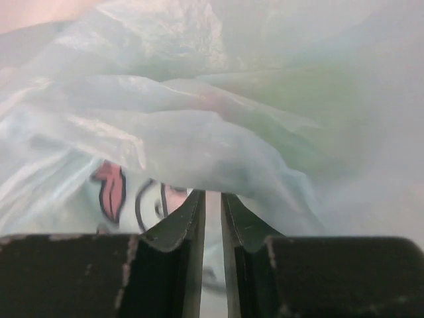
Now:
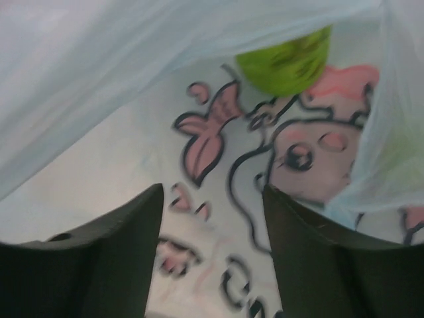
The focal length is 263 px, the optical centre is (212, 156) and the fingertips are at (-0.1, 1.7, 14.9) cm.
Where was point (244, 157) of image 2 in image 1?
[143, 188]
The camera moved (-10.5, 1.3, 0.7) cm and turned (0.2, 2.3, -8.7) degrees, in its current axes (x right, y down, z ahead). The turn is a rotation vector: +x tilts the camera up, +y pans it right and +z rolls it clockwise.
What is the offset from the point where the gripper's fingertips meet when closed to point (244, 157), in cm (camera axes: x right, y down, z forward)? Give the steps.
In image 1: (143, 188)
Lens distortion: small
Without the rotation = (143, 188) rotated by (-0.2, -2.3, 8.7) degrees = (127, 178)
Shift in x = 127 - 244 = -117 px
Pixels from centre = 127 - 212 = -85 px
Depth = (focal length × move right - pixels from centre × move ahead) / shift = (263 × (-10.5) - (-85) × 0.7) / (-117) = (-2761.5 - (-59.5)) / (-117) = -2702 / (-117) = 23.1 cm
Right of the camera = (x - centre x) × depth / focal length = (244 - 212) × 23.1 / 263 = 2.8 cm
Down from the camera = (y - centre y) × depth / focal length = (157 - 156) × 23.1 / 263 = 0.1 cm
From the fingertips = (right, down, depth) - fingertips = (2.8, 0.1, 23.1) - (-0.1, 1.7, 14.9) = (2.9, -1.6, 8.2) cm
Between the fingers? no
